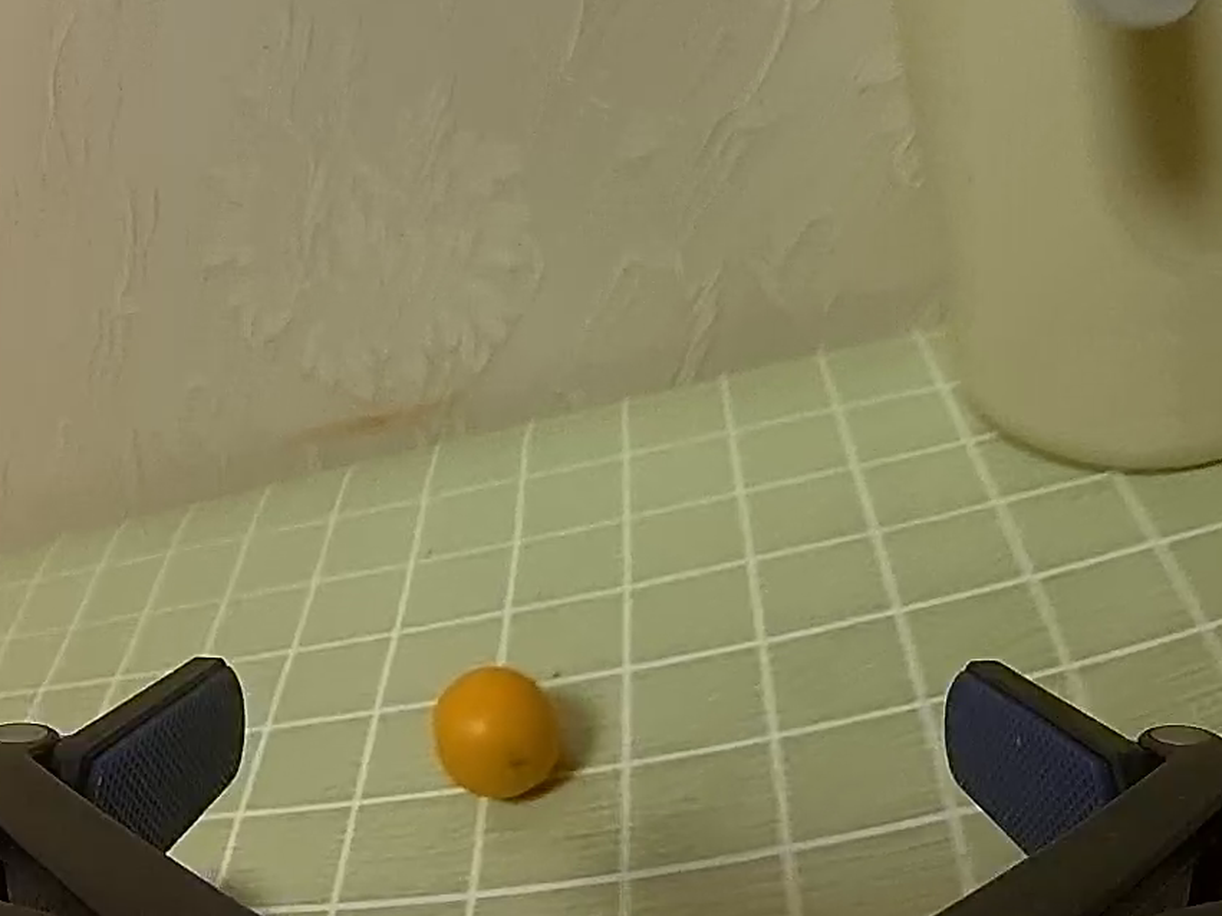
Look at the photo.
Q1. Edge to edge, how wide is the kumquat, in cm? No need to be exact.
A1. 3 centimeters

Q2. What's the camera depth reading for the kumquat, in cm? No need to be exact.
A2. 25 centimeters

